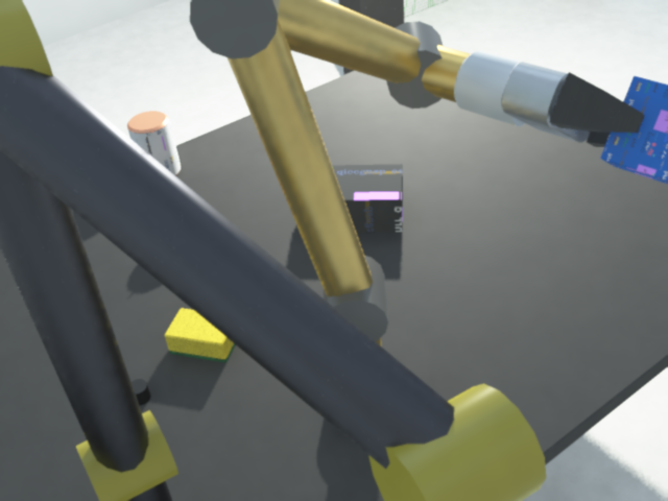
> Under 2 m from the camera, the sponge located at <197, 338>? True or false?
True
> Okay, the can located at <156, 138> versus the cap located at <141, 391>: which one's closer to the camera?
cap
> Estimate how far from the lens pixel <269, 37> is. (Unit: m) Just the number.
0.62
